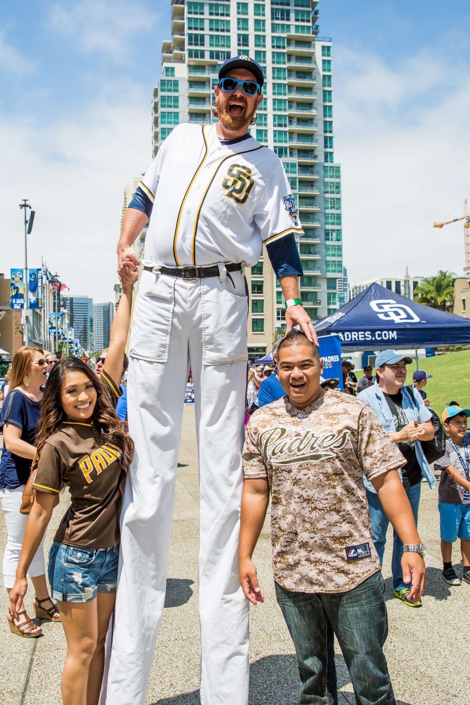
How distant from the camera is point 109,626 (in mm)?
2526

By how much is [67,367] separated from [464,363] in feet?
125

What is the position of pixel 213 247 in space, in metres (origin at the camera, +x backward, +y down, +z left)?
(-2.54, -0.44, 0.09)

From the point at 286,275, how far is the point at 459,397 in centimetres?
2417

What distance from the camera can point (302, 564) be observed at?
2.29 meters

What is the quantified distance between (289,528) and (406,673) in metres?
1.55

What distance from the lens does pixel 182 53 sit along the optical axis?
262 feet

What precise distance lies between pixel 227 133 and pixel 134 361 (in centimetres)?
110

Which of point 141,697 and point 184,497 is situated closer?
point 141,697

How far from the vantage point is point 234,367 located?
2.56 meters

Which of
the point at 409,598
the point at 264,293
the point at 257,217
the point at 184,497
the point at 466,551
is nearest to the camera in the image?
the point at 409,598

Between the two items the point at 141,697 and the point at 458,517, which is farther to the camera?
the point at 458,517

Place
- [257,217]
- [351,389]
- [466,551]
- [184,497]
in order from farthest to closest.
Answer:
[351,389]
[184,497]
[466,551]
[257,217]

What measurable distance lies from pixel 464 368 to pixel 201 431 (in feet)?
116

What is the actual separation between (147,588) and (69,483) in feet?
1.78

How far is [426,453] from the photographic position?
195 inches

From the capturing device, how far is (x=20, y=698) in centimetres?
288

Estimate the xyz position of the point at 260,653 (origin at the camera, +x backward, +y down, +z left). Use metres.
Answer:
(-3.44, 1.74, -0.15)

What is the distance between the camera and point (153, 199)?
2.74 meters

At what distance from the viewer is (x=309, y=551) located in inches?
90.1

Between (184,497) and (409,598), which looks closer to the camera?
(409,598)

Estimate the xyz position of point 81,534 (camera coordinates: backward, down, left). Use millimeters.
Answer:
(-2383, 736, 623)

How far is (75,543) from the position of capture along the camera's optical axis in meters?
2.38
